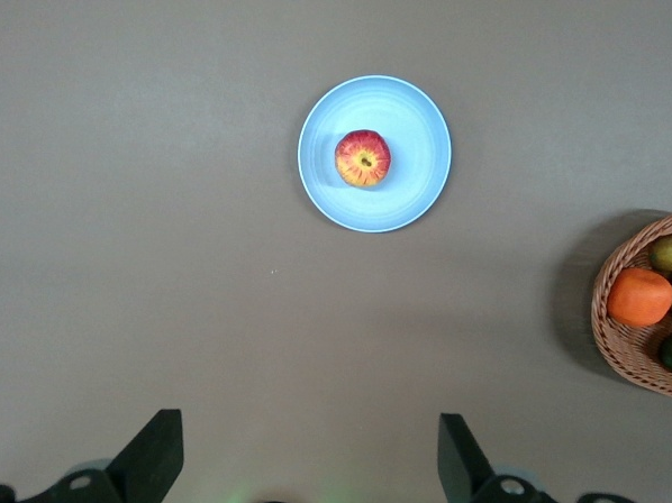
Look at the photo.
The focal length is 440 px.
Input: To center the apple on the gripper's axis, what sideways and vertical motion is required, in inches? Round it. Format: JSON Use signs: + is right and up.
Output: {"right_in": 1, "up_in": 7}
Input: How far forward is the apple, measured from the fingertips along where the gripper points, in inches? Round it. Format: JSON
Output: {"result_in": 15}
